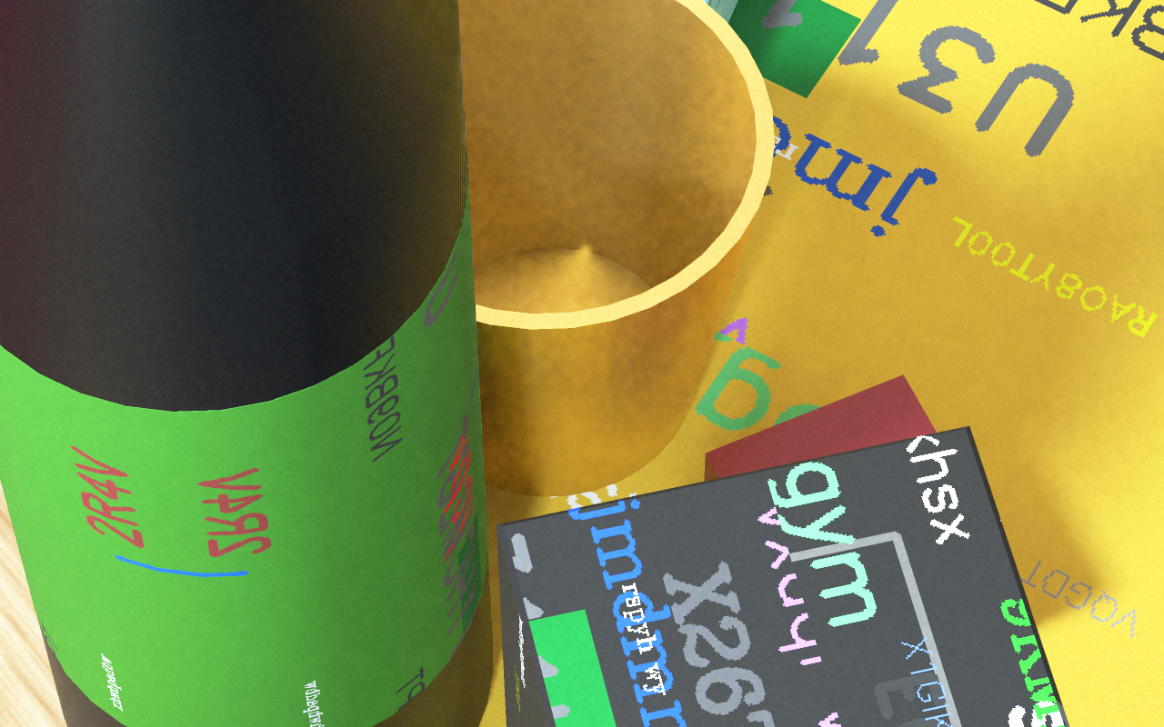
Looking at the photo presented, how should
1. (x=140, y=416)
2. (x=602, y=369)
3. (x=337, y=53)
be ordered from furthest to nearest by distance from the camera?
1. (x=602, y=369)
2. (x=140, y=416)
3. (x=337, y=53)

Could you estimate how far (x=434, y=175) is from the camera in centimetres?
53.5

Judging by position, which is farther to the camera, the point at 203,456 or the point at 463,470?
the point at 463,470

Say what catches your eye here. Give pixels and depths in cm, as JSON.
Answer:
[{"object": "cup", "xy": [602, 219], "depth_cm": 72.6}]

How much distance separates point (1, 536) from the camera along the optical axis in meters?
0.71

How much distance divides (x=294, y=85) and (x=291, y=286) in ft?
0.10

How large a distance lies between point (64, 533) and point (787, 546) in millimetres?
151

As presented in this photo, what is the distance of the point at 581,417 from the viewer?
0.68 metres

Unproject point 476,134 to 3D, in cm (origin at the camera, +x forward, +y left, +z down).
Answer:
(70.7, 1.9, -4.1)

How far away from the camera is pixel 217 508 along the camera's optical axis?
569mm

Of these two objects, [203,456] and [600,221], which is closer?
[203,456]

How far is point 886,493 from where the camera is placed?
1.589 ft

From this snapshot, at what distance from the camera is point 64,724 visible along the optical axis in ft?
2.25

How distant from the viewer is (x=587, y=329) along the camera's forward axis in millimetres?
643

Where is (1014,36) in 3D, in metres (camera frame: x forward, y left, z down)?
(0.764, -0.083, -0.063)

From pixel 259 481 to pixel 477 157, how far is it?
160 millimetres

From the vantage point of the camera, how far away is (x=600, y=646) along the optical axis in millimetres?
474

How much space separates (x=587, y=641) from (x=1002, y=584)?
0.05 meters
